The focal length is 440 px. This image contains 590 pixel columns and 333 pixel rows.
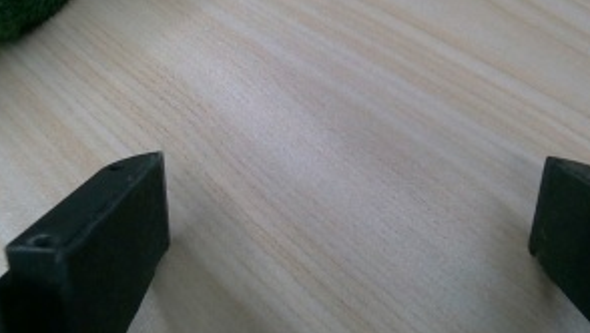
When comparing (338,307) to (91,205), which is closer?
(91,205)

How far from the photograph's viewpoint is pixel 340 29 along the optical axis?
12.9cm

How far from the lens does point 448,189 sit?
106 mm

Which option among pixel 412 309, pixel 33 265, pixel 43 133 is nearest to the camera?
pixel 33 265

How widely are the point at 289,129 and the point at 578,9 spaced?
0.099 meters

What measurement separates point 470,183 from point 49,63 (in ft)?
0.400

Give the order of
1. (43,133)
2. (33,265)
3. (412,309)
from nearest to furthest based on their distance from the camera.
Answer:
(33,265) → (412,309) → (43,133)

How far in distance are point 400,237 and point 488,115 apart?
0.141ft

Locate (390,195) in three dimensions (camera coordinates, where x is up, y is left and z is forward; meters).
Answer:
(-0.007, -0.023, 0.106)

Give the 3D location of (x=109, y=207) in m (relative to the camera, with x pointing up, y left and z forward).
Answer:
(-0.006, 0.027, 0.065)

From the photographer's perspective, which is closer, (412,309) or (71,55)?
(412,309)

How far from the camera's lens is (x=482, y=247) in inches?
3.94

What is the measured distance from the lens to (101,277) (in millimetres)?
64

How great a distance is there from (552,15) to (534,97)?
0.109ft

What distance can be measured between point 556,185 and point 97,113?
0.363 feet

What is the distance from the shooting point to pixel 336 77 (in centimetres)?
12.2

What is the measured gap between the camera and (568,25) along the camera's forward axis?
0.127 metres

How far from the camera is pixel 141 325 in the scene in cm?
9.6

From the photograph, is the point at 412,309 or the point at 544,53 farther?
the point at 544,53

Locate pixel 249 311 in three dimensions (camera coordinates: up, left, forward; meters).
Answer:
(-0.031, 0.010, 0.096)

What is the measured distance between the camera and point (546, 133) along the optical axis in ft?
0.367

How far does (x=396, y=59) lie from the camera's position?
124 millimetres

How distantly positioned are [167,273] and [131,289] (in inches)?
1.08
